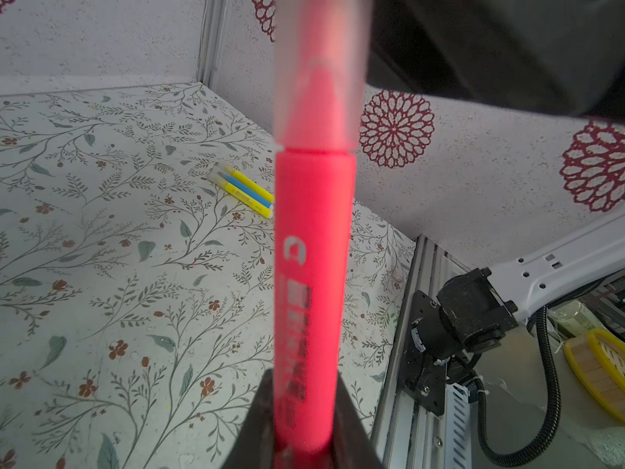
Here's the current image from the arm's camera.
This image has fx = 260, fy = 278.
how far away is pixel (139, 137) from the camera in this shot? Approx. 0.468 m.
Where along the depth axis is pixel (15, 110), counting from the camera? Approx. 0.388 m.
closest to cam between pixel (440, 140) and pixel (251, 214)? Pixel (251, 214).
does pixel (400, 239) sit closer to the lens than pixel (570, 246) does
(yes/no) No.
